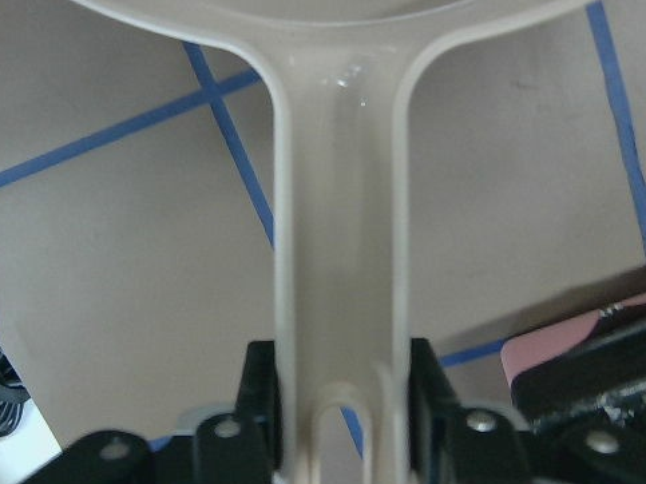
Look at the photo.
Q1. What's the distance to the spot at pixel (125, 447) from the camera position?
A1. 10.4 cm

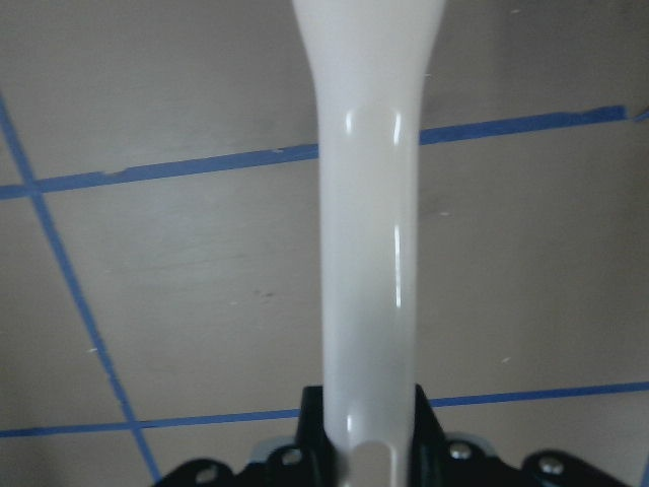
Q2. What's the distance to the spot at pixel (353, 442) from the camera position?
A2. 12.2 cm

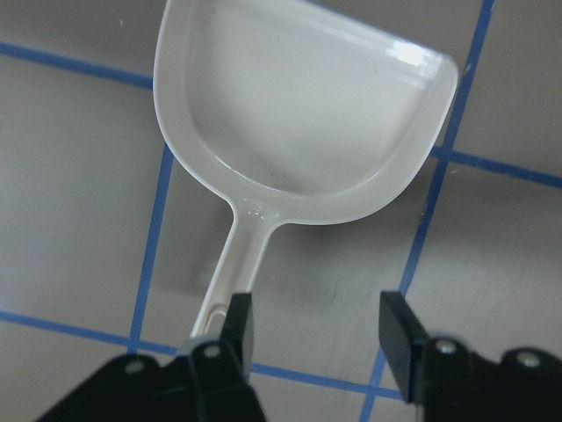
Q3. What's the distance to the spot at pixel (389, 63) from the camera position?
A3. 34.8 cm

